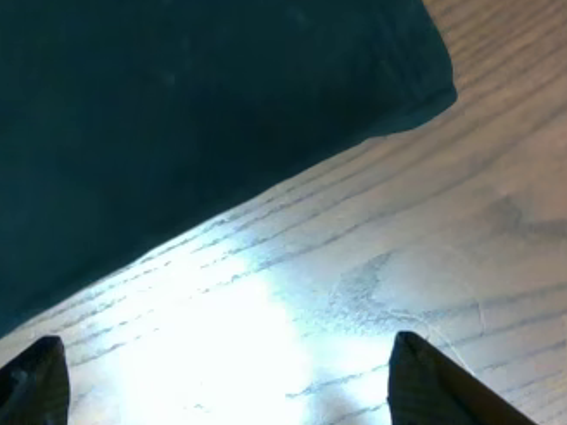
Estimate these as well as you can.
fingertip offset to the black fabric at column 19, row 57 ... 85 mm to the left, 20 mm up, 157 mm forward
